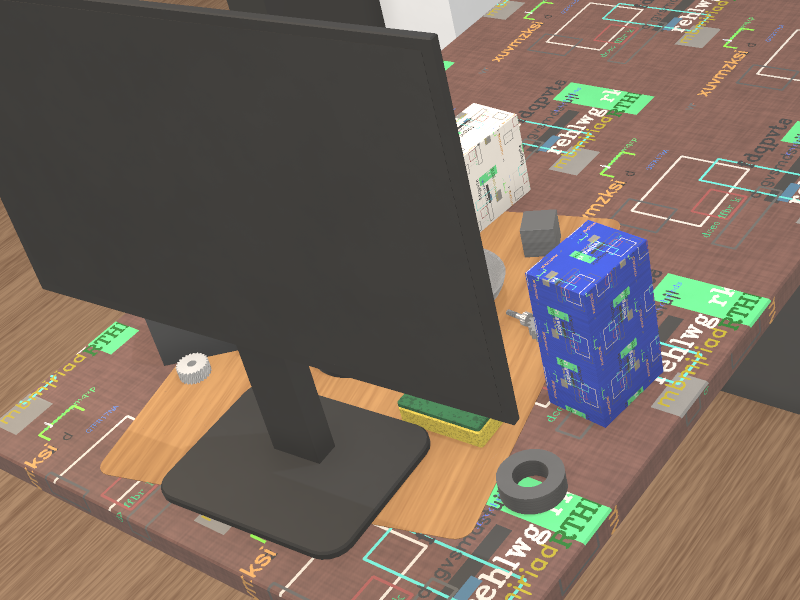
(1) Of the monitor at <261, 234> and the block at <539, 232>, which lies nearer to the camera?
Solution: The monitor.
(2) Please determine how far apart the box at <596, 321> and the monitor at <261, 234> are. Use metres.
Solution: 0.3 metres.
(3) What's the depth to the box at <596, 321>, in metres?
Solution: 1.2 metres.
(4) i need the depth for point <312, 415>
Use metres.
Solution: 1.2 metres.
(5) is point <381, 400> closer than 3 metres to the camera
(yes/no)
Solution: Yes.
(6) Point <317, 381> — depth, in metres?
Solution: 1.4 metres.
